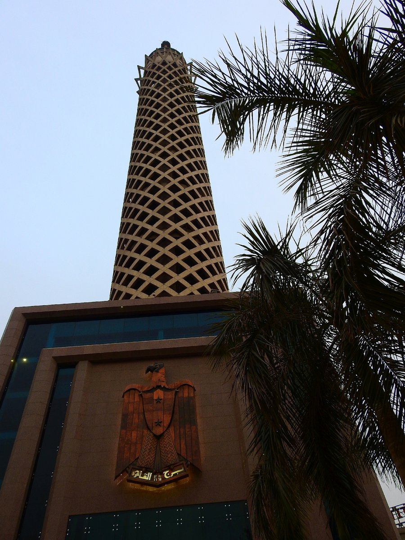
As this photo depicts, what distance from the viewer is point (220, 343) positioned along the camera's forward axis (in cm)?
685

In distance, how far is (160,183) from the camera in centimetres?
3159

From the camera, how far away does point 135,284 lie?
25.5 meters

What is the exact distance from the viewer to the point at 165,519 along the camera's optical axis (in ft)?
41.2

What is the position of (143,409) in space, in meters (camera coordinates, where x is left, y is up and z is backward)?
(2.06, -4.86, -14.53)

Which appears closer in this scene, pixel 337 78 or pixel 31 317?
pixel 337 78

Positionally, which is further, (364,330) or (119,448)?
(119,448)

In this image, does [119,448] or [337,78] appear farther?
[119,448]

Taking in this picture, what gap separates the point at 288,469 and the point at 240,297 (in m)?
2.68

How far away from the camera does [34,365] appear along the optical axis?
1672 cm

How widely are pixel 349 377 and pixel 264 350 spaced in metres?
1.35

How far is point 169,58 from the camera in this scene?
4638 cm

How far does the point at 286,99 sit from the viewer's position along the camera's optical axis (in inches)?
210

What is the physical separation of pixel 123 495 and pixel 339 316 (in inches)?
441

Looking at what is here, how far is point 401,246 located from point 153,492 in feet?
38.1

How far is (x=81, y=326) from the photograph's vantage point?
18328 mm

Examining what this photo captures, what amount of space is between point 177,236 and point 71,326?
11.6 m

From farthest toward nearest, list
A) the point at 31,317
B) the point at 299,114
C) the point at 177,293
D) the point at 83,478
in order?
the point at 177,293 → the point at 31,317 → the point at 83,478 → the point at 299,114

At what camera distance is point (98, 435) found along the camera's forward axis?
569 inches

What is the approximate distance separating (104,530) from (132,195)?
2346cm

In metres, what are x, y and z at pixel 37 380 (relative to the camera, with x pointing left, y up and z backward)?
(6.30, -4.23, -15.89)

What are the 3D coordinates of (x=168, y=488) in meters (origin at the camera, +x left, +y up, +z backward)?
(1.07, -6.87, -13.08)

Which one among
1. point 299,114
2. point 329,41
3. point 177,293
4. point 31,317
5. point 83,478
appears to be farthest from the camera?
point 177,293
